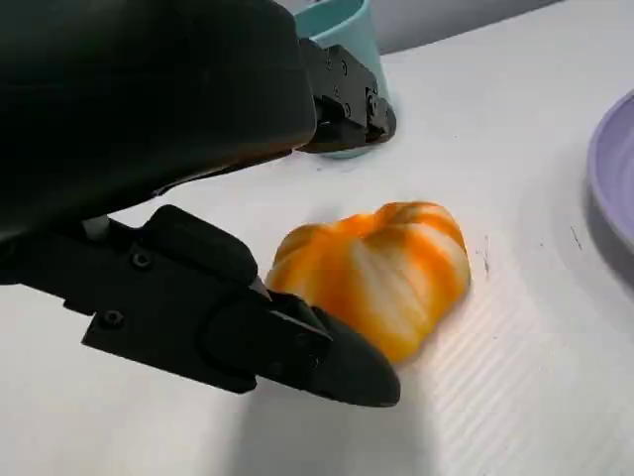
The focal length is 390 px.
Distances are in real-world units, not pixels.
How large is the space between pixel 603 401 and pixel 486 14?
16.10 inches

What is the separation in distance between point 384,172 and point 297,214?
0.239 ft

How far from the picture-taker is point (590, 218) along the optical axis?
200 millimetres

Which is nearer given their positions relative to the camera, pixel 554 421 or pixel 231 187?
pixel 554 421

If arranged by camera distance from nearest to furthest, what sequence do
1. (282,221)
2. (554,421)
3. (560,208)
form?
(554,421) < (560,208) < (282,221)

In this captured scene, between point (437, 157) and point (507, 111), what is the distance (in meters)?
0.061

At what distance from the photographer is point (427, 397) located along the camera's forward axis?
0.174m

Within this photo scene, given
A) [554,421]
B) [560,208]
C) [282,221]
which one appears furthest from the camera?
[282,221]

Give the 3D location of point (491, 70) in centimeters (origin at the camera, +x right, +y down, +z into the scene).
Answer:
(14.0, -14.0, 31.9)

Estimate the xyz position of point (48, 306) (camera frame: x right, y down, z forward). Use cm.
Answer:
(-25.0, 6.2, 35.2)

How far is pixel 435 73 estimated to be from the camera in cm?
35.6

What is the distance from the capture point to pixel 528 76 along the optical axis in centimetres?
29.3

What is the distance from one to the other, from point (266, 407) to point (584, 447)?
139mm

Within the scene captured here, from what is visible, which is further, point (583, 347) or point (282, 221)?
point (282, 221)

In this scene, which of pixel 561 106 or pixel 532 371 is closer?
pixel 532 371

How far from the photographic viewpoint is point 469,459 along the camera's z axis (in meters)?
0.152

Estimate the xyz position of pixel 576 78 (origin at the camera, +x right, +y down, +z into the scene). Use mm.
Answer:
(178, -113, 270)

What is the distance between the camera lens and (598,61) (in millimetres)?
274

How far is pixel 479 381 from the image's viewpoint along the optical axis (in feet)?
0.551

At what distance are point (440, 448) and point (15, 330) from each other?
37.5cm

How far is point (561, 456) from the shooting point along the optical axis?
0.140 m

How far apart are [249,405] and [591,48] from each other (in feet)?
1.124

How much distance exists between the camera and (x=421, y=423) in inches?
6.59
